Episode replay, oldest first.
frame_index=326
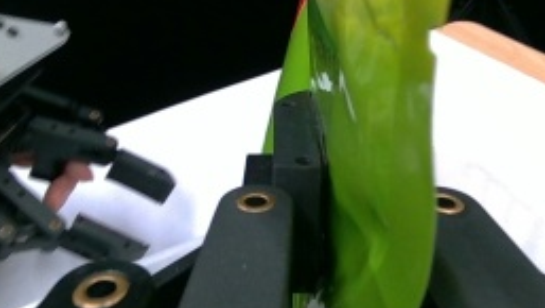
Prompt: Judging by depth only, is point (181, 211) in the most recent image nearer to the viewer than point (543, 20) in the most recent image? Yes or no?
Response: yes

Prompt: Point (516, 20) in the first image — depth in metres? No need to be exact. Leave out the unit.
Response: 1.35

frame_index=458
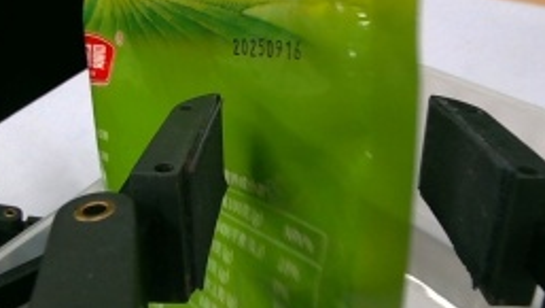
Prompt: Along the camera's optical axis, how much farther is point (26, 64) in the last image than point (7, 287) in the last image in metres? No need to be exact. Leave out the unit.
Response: 0.82

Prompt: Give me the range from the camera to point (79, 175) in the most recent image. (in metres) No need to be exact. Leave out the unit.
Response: 0.31

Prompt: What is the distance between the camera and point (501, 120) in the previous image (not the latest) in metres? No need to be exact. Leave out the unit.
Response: 0.38

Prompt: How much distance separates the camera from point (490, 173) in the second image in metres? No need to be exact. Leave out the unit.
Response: 0.08

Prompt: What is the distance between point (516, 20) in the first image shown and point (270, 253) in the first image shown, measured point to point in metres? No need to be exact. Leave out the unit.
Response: 1.55

